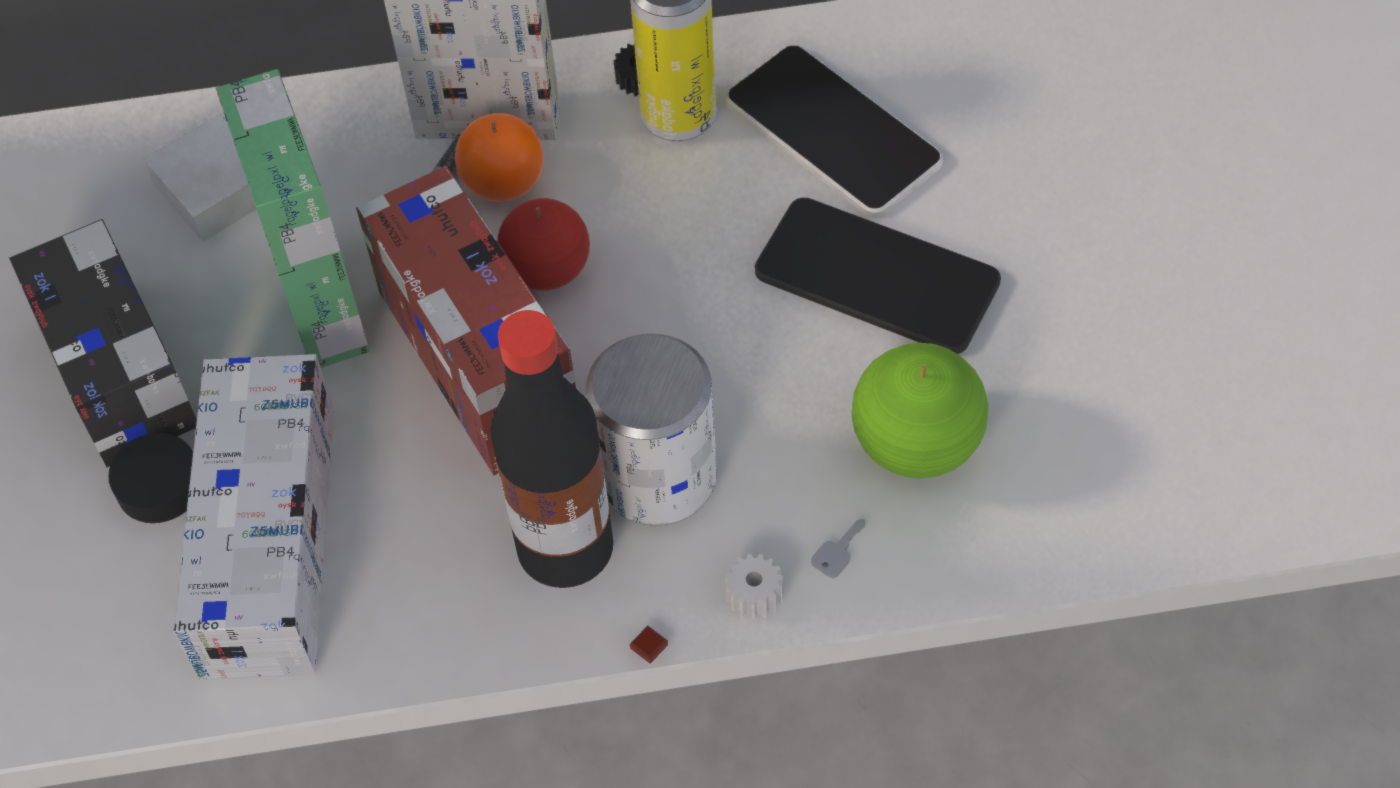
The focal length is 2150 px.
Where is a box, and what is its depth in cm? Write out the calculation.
Pixel: (256, 518)
Edge pixels: (242, 676), (265, 356)
Apparent span = sqrt((265 - 242)^2 + (676 - 356)^2) = 321 px
True span: about 19.9 cm
Depth = focal length * true span / apparent span = 2150 * 19.9 / 321 = 133.3 cm
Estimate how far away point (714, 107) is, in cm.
149.1
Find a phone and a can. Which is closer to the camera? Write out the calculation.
Phone: at (878, 274), depth: about 141.9 cm
Can: at (654, 427), depth: about 124.0 cm
Comparison: 124.0 < 141.9
Closer: can
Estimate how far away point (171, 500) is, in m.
1.33
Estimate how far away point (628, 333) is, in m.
1.41
